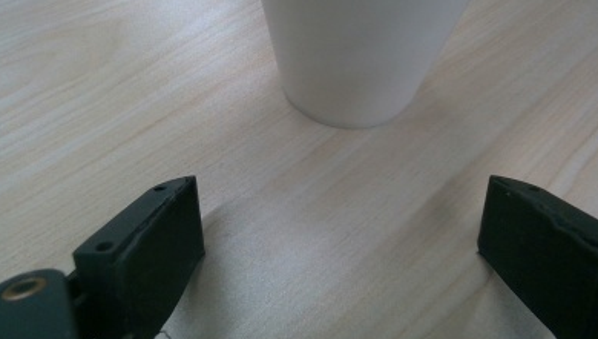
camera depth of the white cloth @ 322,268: not in view
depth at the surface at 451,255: 10 centimetres
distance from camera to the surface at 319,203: 11 centimetres
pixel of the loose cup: 359,49
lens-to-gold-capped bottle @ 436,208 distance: no gold-capped bottle in this image
